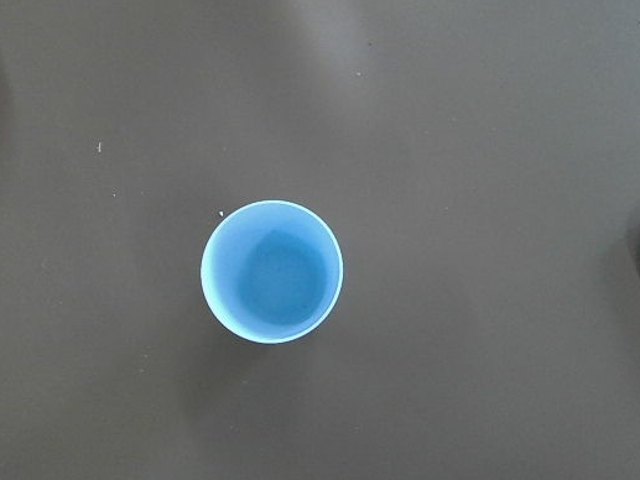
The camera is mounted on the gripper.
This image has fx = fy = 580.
how far is pixel (565, 441) from pixel (140, 450) in real life
(in mm)
272 mm
Report the point-to-point distance between pixel (30, 282) and pixel (1, 271). (in mm)
22 mm
How far does the camera sit from pixel (30, 282) in mm?
386 mm
depth from camera for pixel (1, 271)
(in mm)
388 mm
how about pixel (630, 246), is it farther than 200 mm from the camera
(yes/no)
yes
